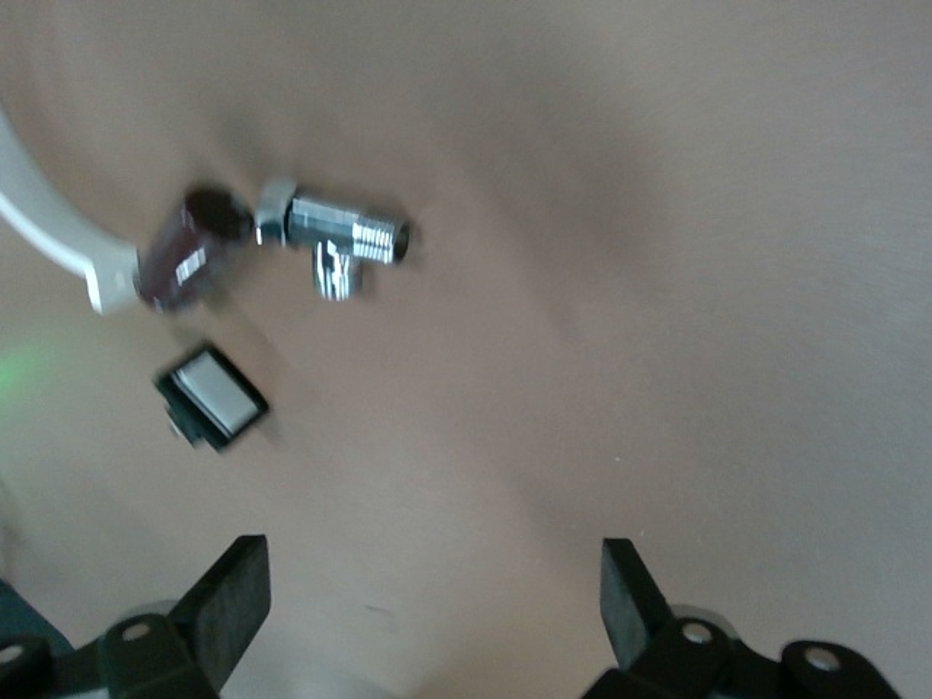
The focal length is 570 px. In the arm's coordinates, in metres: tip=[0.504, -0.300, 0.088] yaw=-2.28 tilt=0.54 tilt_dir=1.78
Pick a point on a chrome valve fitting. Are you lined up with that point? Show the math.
Chrome valve fitting: at (344, 233)
Spot straight below the gripper: (522, 397)
Gap right in the image ≈ -0.065 m
Gap up in the image ≈ 0.072 m
Image right, in the arm's axes = (cos(yaw), sin(yaw)) = (cos(-2.28), sin(-2.28)) = (-0.651, -0.759)
Image up, in the arm's axes = (-sin(yaw), cos(yaw)) = (0.759, -0.651)
Move = gap right × image right + gap up × image up = -0.065 × (-0.651, -0.759) + 0.072 × (0.759, -0.651) = (0.097, 0.002) m
Target = tip + move = (0.504, -0.300) + (0.097, 0.002) = (0.601, -0.298) m
Length of the move = √(0.097² + 0.002²) = 0.097 m
Lined up (within 0.02 m)? 0.097 ≥ 0.02, so no
